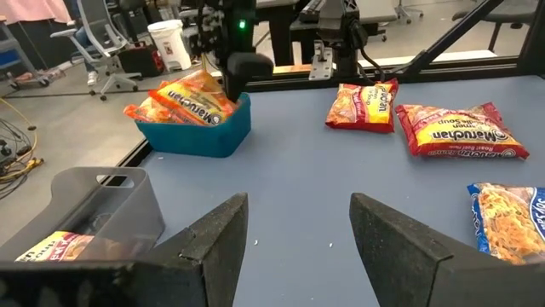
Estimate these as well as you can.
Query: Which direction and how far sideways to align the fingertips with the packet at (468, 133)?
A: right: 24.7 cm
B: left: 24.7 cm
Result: A: right: 24.7 cm
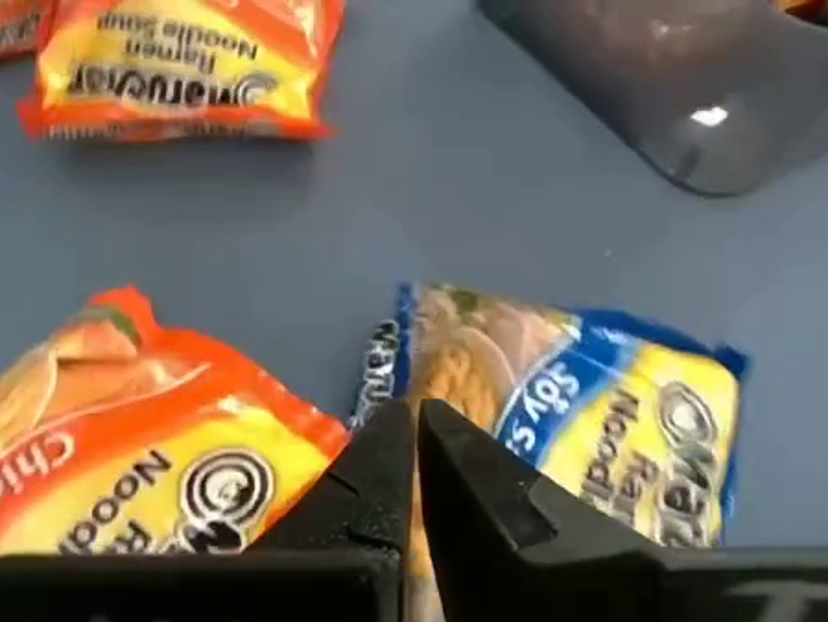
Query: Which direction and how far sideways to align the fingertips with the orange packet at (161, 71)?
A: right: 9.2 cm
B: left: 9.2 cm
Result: B: left: 9.2 cm
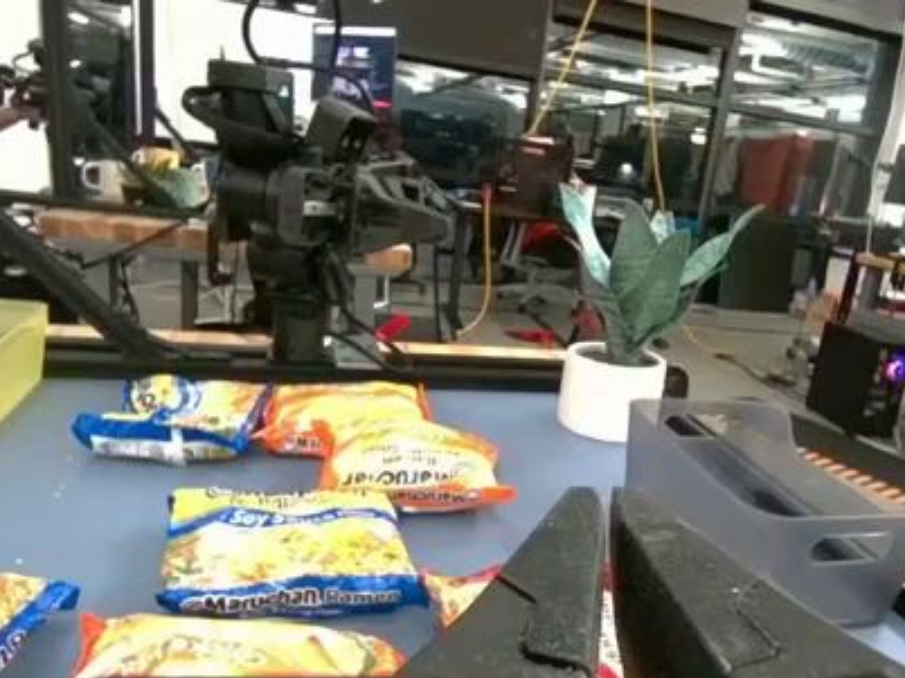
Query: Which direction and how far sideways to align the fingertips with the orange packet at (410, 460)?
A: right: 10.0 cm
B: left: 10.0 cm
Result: B: left: 10.0 cm
